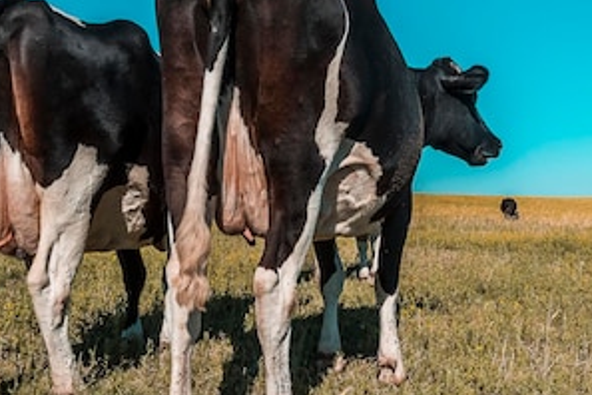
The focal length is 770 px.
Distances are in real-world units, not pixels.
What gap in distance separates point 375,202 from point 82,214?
2240 mm

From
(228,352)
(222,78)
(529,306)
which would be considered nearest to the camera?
(222,78)

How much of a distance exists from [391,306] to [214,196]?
2459 millimetres

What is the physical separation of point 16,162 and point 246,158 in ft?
6.09

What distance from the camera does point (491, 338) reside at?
7920 millimetres

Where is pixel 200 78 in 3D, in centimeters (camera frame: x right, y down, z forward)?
(-59, -74, 486)

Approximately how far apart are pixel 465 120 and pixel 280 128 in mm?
4679

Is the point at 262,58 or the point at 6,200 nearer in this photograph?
the point at 262,58

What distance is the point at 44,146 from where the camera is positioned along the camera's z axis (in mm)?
5723

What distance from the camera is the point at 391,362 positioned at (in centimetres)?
662

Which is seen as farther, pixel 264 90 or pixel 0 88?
pixel 0 88

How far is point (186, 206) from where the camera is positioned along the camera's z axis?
182 inches

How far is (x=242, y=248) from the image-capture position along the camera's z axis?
55.7 ft

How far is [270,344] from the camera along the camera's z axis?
473cm

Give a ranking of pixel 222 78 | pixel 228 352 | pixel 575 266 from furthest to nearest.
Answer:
pixel 575 266 → pixel 228 352 → pixel 222 78

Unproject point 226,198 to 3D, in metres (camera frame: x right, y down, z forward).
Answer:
(-0.45, 0.00, 5.08)

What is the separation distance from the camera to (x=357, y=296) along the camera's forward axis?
11.3 meters

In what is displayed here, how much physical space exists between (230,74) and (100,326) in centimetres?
446

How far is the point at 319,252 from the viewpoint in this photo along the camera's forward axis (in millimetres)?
7223

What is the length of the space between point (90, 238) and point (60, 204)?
2.84 ft

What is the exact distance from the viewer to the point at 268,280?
4643mm

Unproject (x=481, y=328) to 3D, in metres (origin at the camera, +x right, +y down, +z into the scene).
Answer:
(2.04, 1.44, 8.43)

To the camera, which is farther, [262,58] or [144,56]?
[144,56]
